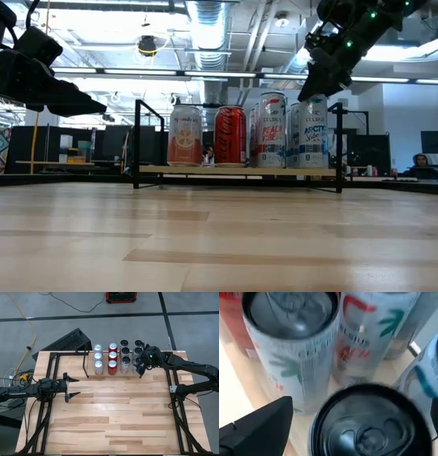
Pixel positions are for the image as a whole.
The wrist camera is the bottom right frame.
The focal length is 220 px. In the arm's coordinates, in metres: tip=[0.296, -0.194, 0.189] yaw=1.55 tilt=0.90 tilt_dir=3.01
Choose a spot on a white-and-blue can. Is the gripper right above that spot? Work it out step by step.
White-and-blue can: pixel (371, 438)
Spot straight below the gripper: (354, 422)
Error right in the picture ≈ 0.009 m
Error up in the picture ≈ -0.010 m
Picture right, in the arm's axes = (cos(yaw), sin(yaw)) = (cos(1.55), sin(1.55)) = (0.021, 1.000)
Picture up, in the arm's axes = (-sin(yaw), cos(yaw)) = (-1.000, 0.021)
Move = error right × picture right + error up × picture up = 0.009 × (0.021, 1.000) + (-0.010) × (-1.000, 0.021) = (0.010, 0.009) m
Goal = tip + move = (0.296, -0.194) + (0.010, 0.009) = (0.306, -0.185) m
Distance to move = √(0.010² + 0.009²) = 0.013 m
Lined up (within 0.02 m)? 0.013 < 0.02, so yes
